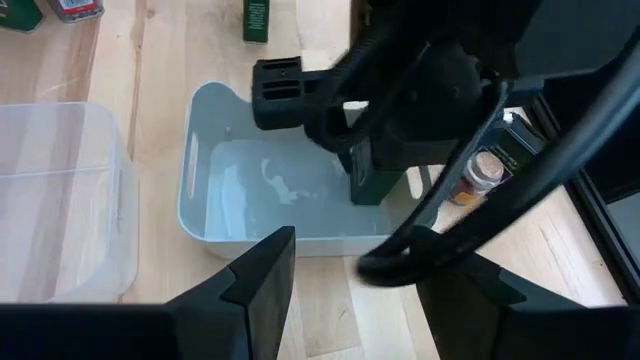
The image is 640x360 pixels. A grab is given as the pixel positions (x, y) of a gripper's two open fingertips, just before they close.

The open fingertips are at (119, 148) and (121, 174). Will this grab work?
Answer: No

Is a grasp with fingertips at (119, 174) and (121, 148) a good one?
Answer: No

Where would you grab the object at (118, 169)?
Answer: [[100, 166], [135, 167]]

